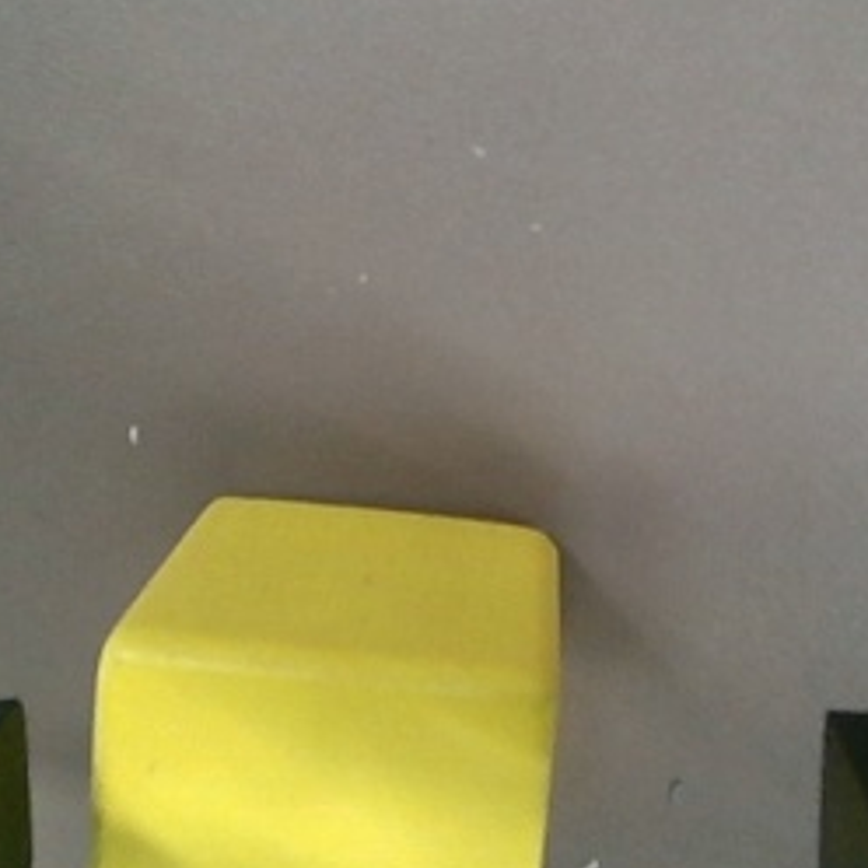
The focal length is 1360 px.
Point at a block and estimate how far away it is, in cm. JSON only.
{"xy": [323, 789], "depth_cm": 13.6}
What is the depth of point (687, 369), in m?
0.186
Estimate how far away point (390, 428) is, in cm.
18.7
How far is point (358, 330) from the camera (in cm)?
18.6
